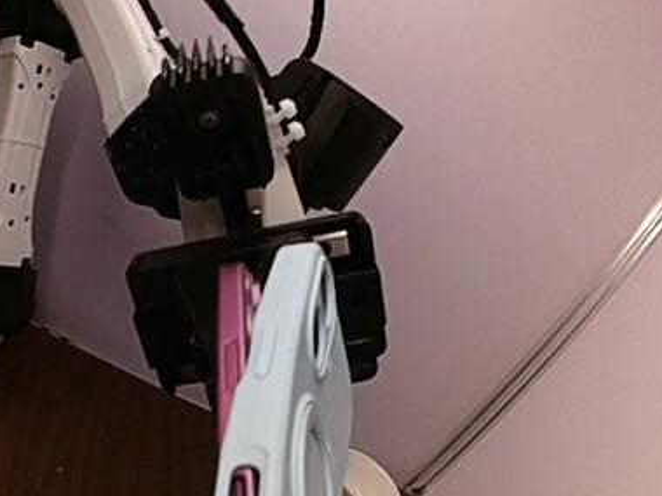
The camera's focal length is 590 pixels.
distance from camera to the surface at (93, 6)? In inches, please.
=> 14.8 in
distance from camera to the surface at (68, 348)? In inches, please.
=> 26.0 in
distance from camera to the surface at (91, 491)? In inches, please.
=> 19.9 in
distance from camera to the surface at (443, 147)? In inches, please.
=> 29.2 in
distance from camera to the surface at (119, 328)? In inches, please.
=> 28.3 in
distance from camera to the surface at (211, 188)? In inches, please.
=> 8.2 in
